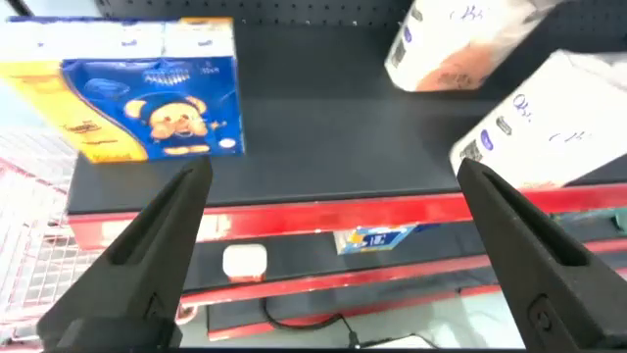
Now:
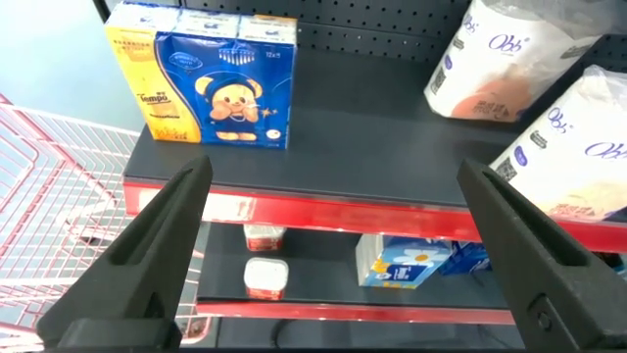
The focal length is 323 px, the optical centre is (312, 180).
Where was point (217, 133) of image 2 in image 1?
[165, 150]
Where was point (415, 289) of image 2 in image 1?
[392, 250]
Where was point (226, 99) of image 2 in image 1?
[167, 118]
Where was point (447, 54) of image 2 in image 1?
[405, 25]
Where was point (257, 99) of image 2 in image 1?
[201, 114]
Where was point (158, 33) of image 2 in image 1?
[64, 62]
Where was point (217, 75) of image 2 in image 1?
[149, 97]
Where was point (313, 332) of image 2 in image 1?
[299, 299]
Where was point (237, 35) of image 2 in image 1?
[163, 52]
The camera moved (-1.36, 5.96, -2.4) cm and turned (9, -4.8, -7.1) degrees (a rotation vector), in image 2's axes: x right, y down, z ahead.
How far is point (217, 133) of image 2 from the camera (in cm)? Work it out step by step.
In image 1: (165, 150)
Lens distortion: small
With the camera's turn undone = (165, 150) rotated by (-9, 4.8, 7.1) degrees = (199, 185)
Shift in y = 185 − 133 = 52 px
Pixels from centre = 185 − 180 = 5 px
Depth = (focal length × move down − pixels from centre × move ahead) ÷ shift = (323 × 5.96 − 5 × (-2.4)) ÷ 52 = (1925.08 − (-12)) ÷ 52 = 1937.08 ÷ 52 = 37.3 cm
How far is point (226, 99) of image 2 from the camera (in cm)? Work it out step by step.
In image 1: (167, 118)
Lens distortion: small
With the camera's turn undone = (167, 118) rotated by (-9, 4.8, 7.1) degrees = (206, 156)
Shift in y = 156 − 99 = 57 px
Pixels from centre = 156 − 180 = -24 px
Depth = (focal length × move down − pixels from centre × move ahead) ÷ shift = (323 × 5.96 − (-24) × (-2.4)) ÷ 57 = (1925.08 − 57.6) ÷ 57 = 1867.48 ÷ 57 = 32.8 cm
